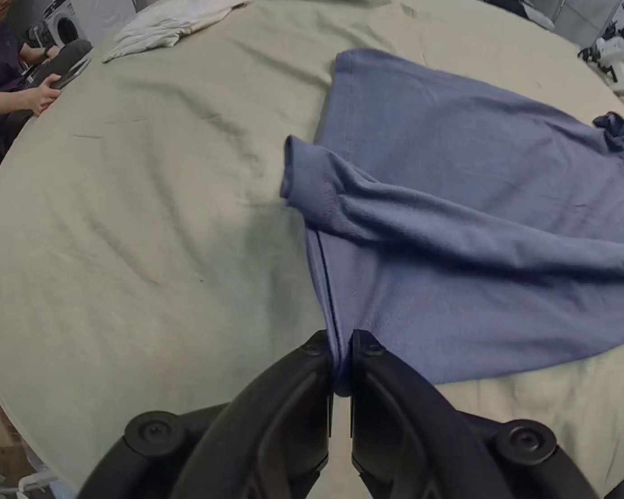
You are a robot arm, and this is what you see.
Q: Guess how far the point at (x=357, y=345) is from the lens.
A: 9.4 cm
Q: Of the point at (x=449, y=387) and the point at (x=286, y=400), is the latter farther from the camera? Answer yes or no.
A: No
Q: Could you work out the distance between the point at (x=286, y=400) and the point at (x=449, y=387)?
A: 11.2 cm
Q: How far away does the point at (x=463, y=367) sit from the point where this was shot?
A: 12.4 cm
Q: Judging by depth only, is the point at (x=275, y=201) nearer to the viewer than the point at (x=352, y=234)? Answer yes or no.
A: No
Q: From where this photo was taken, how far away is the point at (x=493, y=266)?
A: 13.7 cm
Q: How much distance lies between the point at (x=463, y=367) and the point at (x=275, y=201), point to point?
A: 16.2 cm
